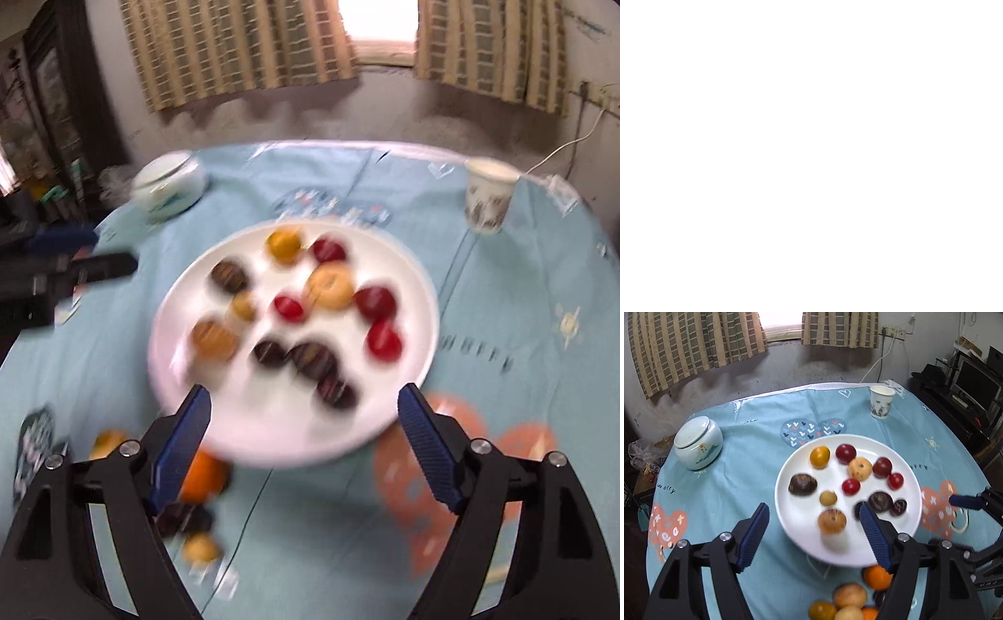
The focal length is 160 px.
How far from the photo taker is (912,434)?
14.76 inches

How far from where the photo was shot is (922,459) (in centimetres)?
32.2

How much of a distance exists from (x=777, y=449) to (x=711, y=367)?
732mm

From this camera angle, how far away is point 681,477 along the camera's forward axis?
29.7 centimetres

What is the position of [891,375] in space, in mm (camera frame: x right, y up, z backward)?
(591, 686, -975)

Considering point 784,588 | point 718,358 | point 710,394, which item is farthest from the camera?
point 710,394

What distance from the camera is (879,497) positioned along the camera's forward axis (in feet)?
0.80

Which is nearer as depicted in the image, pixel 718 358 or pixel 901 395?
pixel 901 395

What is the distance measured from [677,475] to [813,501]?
34.5cm

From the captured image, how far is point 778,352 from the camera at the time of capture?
75.0 cm

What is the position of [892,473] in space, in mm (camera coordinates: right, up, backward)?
(156, -15, -296)

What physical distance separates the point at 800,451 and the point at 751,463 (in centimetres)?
11.3

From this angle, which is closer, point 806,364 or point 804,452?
point 804,452

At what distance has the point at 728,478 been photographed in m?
0.30

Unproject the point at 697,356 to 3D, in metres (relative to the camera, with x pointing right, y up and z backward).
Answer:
(-0.602, 0.559, -0.515)

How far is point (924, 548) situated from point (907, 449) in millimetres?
336

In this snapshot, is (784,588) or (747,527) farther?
(784,588)

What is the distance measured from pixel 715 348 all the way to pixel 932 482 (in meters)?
0.96

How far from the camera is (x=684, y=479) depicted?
297mm

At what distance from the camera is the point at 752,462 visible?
0.33 meters

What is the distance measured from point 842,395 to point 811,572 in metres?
0.49

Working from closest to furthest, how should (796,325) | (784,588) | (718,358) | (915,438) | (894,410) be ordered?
(784,588) < (915,438) < (894,410) < (718,358) < (796,325)

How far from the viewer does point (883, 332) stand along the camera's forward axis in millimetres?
710
